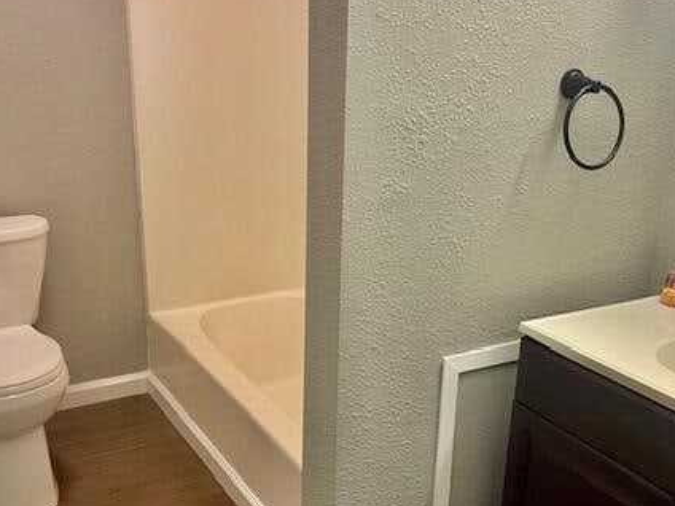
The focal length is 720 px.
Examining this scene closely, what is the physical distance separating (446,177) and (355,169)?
21cm

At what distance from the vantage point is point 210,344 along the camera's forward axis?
2.57 metres

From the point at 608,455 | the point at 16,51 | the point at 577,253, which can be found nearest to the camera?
the point at 608,455

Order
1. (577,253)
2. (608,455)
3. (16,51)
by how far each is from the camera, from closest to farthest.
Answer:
(608,455), (577,253), (16,51)

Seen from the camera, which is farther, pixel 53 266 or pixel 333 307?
pixel 53 266

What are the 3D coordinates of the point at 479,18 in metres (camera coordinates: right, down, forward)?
(0.25, -0.42, 1.31)

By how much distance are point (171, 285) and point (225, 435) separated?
2.53ft

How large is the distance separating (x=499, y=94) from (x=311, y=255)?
18.2 inches

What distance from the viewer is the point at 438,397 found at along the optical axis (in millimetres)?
1484

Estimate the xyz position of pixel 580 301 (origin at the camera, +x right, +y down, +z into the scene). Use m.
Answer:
(0.55, 0.11, 1.65)

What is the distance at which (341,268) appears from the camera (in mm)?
1285

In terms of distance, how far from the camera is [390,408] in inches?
56.1

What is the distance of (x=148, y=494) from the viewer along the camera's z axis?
2.24 meters

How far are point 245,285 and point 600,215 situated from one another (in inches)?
66.3

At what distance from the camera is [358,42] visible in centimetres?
119

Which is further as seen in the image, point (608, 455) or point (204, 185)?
point (204, 185)

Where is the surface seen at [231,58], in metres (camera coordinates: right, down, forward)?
(-0.39, -0.72, 2.69)

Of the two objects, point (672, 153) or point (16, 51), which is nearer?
point (672, 153)

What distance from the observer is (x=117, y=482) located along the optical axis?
229cm

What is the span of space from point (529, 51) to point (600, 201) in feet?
1.34

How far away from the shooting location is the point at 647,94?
160 centimetres

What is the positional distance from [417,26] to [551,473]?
899 mm

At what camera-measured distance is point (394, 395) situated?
4.66 feet
